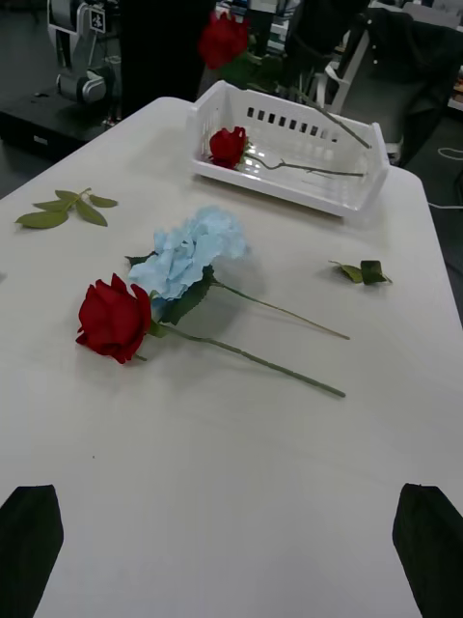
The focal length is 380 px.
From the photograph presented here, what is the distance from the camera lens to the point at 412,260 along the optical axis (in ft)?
2.234

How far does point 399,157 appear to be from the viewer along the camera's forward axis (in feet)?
6.744

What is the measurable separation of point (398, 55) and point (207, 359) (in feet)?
6.307

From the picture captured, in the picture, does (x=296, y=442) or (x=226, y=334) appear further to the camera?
(x=226, y=334)

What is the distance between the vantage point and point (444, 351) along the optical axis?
0.525 meters

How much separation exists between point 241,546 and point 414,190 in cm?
88.6

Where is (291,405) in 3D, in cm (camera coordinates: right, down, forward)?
(6.8, 10.5, 41.5)

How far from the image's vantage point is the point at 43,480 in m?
0.314

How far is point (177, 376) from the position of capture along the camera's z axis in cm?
41.2

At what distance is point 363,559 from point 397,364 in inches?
9.65

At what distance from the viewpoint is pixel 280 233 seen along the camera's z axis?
0.654 metres

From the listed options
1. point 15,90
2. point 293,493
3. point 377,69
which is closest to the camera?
point 293,493

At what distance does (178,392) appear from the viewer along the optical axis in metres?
0.397

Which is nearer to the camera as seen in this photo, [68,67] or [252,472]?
[252,472]

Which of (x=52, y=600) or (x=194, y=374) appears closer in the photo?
(x=52, y=600)

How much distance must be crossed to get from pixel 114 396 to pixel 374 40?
1.984 metres

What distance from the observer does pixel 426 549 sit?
0.298 feet

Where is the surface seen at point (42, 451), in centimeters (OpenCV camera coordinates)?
(-16.4, 12.5, 33.0)

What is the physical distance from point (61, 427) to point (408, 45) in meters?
2.059

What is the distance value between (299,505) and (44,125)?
230.3 centimetres

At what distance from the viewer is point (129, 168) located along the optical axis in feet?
2.313

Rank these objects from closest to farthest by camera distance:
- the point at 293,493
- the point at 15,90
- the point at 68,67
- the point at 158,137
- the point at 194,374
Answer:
the point at 293,493, the point at 194,374, the point at 158,137, the point at 68,67, the point at 15,90

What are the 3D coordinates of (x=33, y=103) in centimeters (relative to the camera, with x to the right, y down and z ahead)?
(-114.2, -119.8, 217.9)
